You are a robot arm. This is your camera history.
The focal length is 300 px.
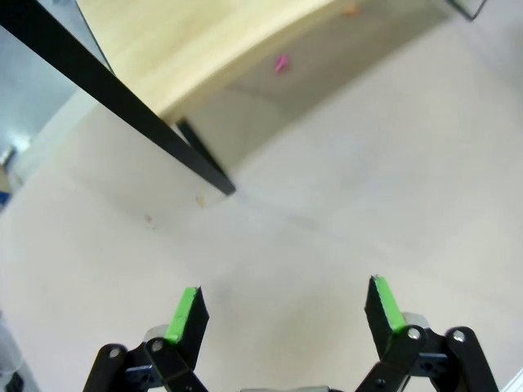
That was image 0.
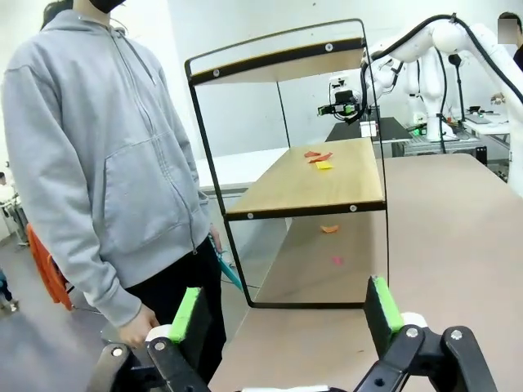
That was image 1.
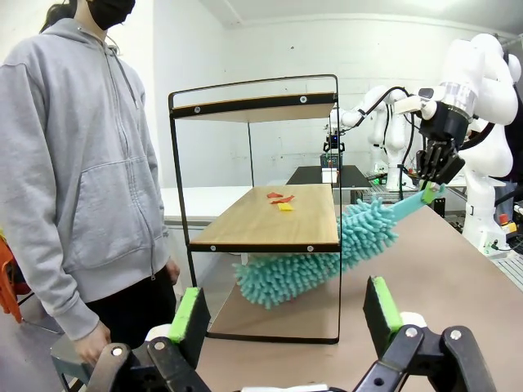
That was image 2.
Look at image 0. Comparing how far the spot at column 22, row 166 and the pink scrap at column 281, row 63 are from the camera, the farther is the spot at column 22, row 166.
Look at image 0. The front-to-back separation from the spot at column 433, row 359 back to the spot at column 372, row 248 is 0.187 m.
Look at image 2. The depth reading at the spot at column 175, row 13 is 2.121 m.
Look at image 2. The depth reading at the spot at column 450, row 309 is 0.412 m.
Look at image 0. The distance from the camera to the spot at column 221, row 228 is 0.283 m.
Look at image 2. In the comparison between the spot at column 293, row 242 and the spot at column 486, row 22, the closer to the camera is the spot at column 293, row 242.
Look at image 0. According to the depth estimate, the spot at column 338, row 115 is 0.286 m from the camera.
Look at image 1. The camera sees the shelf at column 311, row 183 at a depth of 0.411 m.
